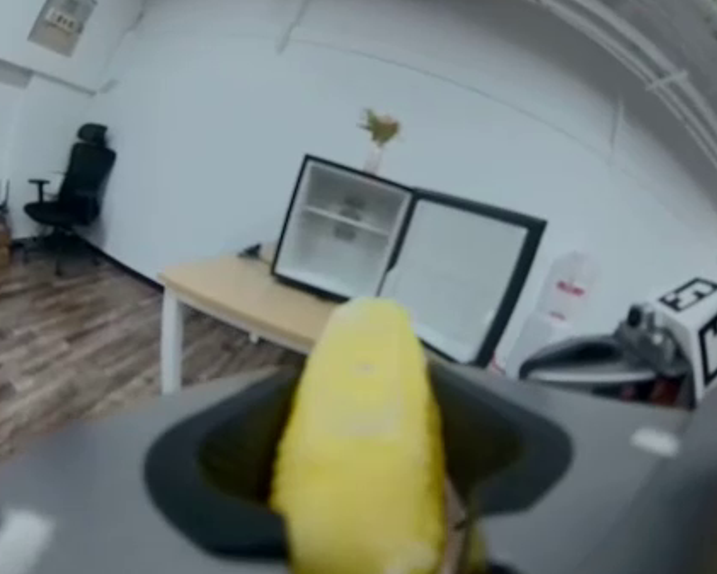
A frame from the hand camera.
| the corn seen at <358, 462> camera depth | 3.4 in |
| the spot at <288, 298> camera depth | 34.0 in |
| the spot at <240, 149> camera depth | 58.5 in |
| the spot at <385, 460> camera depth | 3.4 in |
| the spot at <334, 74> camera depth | 52.1 in |
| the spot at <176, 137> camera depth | 57.6 in |
